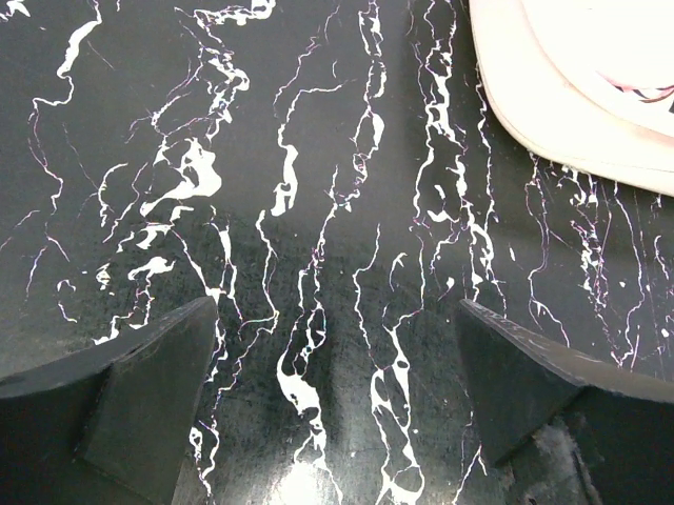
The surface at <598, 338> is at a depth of 11.5 in.
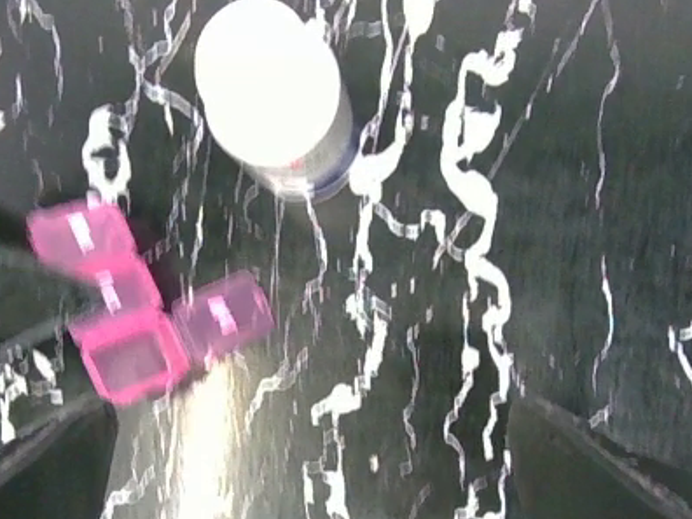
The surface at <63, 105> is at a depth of 13.2 in.
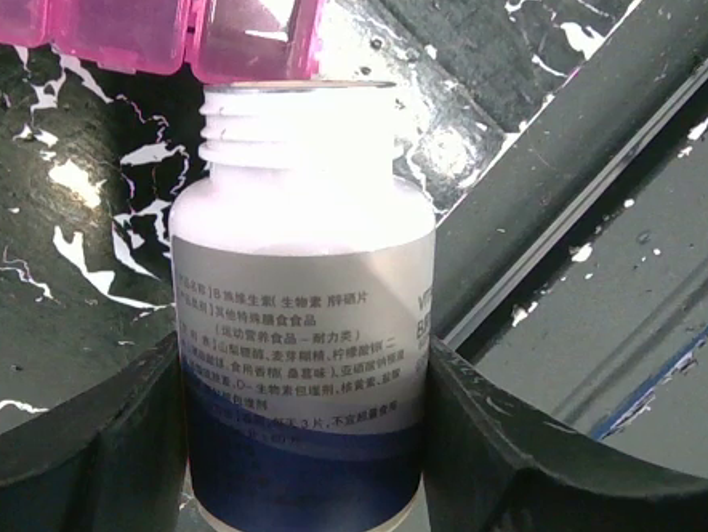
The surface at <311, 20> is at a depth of 5.6 in.
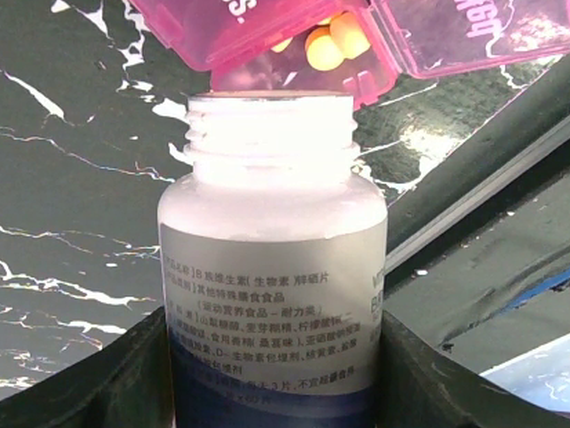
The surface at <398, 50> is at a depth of 4.7 in.
